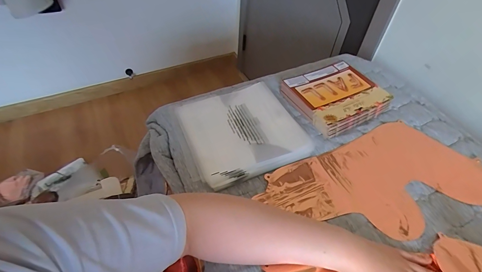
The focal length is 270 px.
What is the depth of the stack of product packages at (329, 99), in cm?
63.8
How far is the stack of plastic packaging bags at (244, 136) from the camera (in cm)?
55.7
